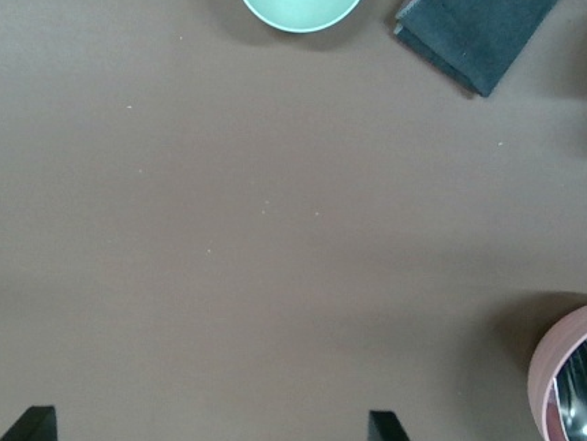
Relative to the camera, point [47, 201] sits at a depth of fifty-two centimetres.
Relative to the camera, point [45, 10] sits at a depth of forty-eight centimetres.
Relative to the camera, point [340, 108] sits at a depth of fifty-two centimetres.
